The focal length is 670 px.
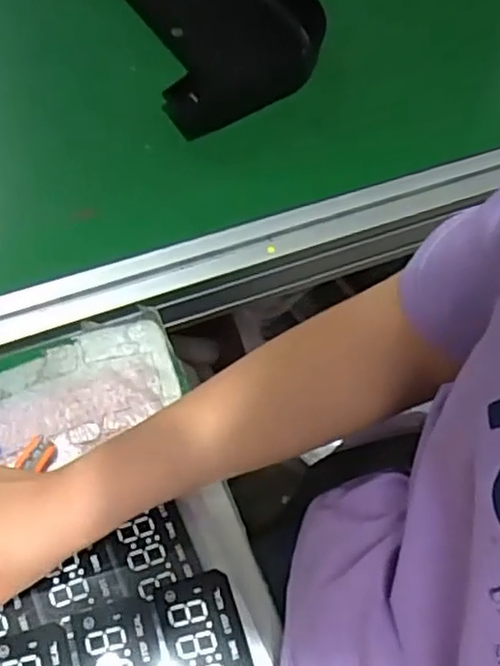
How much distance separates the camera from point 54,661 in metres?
0.40

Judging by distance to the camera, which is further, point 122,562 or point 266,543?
point 266,543

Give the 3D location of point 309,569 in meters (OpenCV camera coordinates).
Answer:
(0.032, 0.132, 0.379)

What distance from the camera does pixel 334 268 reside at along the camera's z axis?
635 millimetres

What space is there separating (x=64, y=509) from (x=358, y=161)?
1166 mm

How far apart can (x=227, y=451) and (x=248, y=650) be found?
0.427 ft

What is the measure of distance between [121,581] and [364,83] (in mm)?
1092

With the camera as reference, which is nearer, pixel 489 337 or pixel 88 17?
pixel 489 337

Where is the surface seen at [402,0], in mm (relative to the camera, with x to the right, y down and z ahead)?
(256, -567, 1164)

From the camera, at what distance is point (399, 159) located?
1.43 metres

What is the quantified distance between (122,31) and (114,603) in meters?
0.54

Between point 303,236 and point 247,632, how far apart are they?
0.31m

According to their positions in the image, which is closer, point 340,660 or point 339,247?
point 340,660

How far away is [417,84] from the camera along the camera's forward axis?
4.335 feet

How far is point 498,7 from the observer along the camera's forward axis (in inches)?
48.70

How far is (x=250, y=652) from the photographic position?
41.9 cm

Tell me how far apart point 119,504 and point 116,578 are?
7.3cm

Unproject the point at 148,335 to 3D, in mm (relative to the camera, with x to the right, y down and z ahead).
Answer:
(-79, 2, 511)

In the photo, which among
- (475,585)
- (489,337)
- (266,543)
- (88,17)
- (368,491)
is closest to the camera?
(475,585)

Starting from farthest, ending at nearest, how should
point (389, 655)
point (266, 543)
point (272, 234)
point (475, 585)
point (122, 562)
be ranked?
1. point (272, 234)
2. point (266, 543)
3. point (122, 562)
4. point (389, 655)
5. point (475, 585)

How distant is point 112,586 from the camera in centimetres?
42.4

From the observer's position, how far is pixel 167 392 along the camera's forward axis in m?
0.50

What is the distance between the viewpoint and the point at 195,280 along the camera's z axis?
547 millimetres
